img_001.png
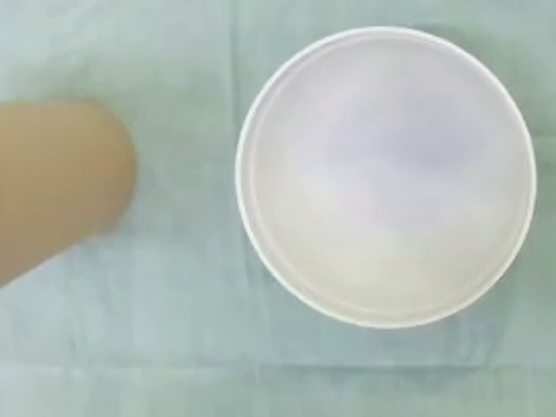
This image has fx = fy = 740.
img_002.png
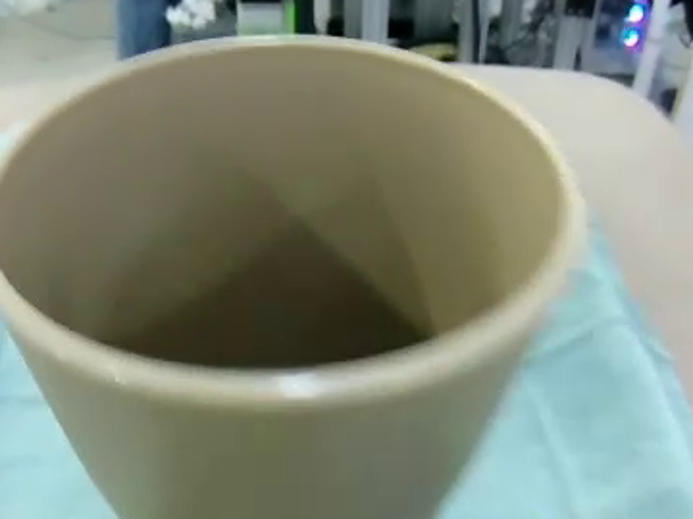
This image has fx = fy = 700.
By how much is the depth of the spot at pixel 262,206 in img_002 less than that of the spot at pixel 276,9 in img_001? 189 millimeters
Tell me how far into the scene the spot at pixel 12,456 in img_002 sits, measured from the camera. 238 millimeters
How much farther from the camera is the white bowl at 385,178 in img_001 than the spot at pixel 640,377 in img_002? 49 millimeters
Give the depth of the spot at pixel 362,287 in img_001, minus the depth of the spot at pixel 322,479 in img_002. 219 millimeters
